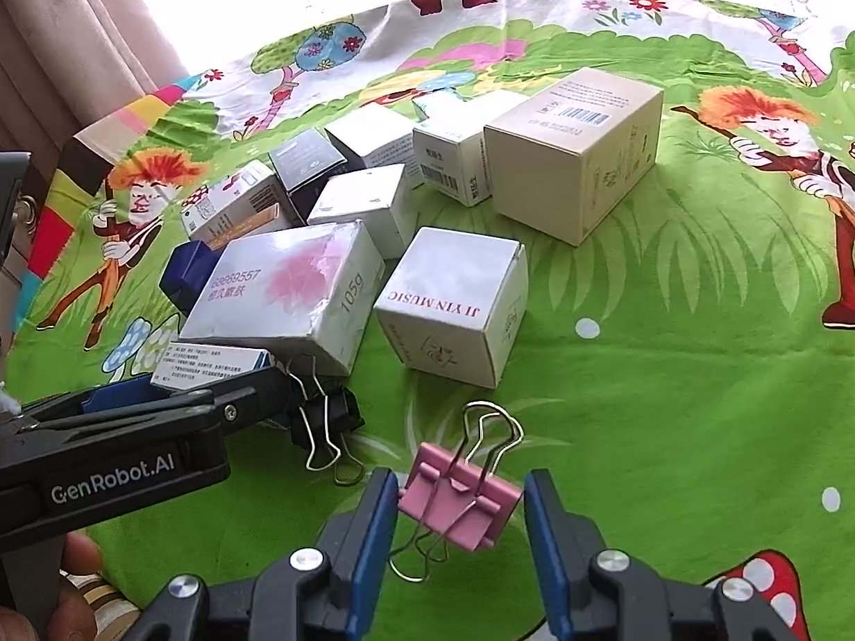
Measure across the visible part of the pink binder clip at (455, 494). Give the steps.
Real span: about 3.0 cm
Opposite edges: (408, 476), (510, 515)
Span in pixels = sqrt((510 - 408)^2 + (515 - 476)^2) = 109 px
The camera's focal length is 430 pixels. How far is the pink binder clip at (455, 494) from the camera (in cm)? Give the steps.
Depth = focal length * real span / span in pixels = 430 * 3.0 / 109 = 11.8 cm
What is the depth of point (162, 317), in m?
0.24
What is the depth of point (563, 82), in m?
0.18
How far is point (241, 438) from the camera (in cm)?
17.5
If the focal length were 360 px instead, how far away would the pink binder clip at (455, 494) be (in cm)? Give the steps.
Depth = focal length * real span / span in pixels = 360 * 3.0 / 109 = 9.9 cm
